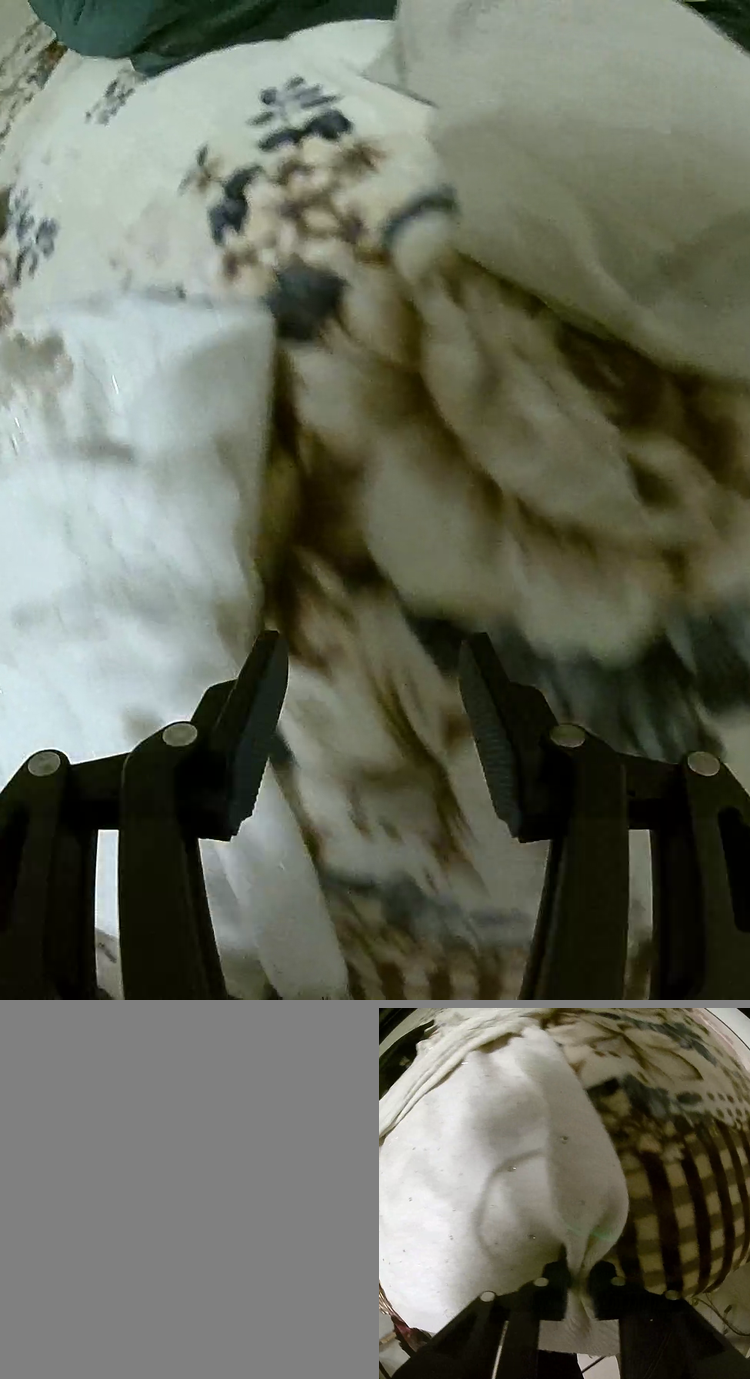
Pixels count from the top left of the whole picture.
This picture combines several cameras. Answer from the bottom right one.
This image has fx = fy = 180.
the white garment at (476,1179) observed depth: 11.3 cm.
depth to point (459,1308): 11.6 cm.
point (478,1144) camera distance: 11.3 cm.
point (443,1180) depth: 11.9 cm.
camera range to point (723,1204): 8.7 cm.
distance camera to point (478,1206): 11.4 cm.
